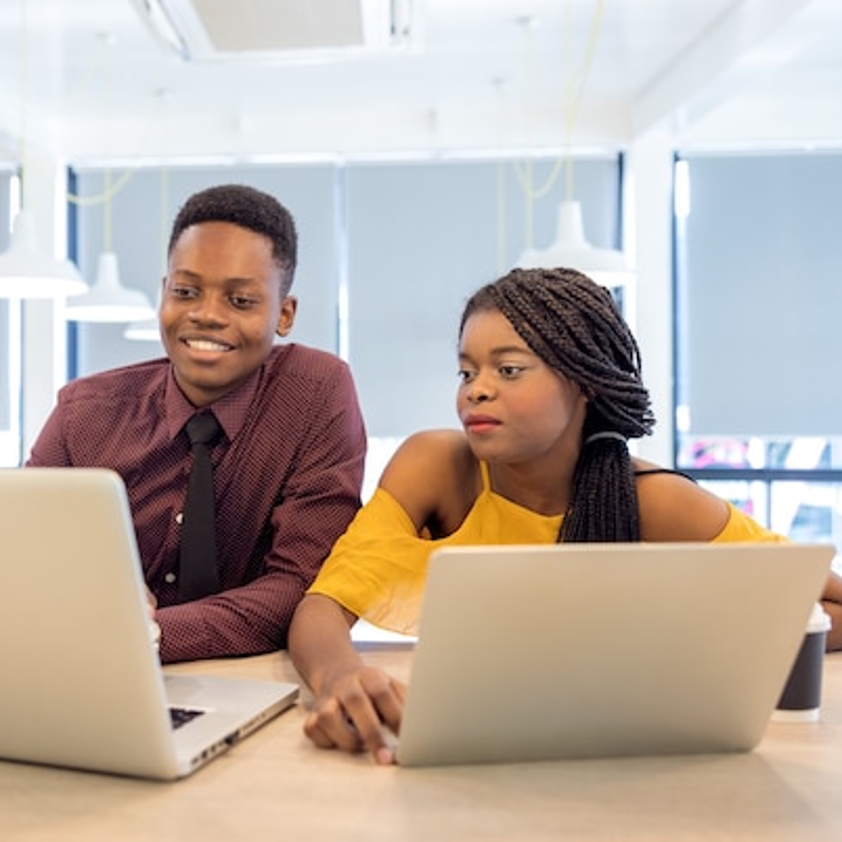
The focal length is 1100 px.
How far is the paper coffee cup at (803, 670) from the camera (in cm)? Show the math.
Opposite edges: (821, 606), (778, 720)
Physical size ≈ 12.7 cm
Size in pixels = √((821 − 778)² + (720 − 606)²) = 122 px
Distance from the camera = focal length × physical size / size in pixels = 1100 × 12.7 / 122 = 114.5 cm
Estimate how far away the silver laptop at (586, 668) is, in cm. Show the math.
Opposite edges: (413, 657), (800, 649)
Physical size ≈ 33.2 cm
Size in pixels = √((800 − 413)² + (657 − 649)²) = 387 px
Distance from the camera = focal length × physical size / size in pixels = 1100 × 33.2 / 387 = 94.4 cm
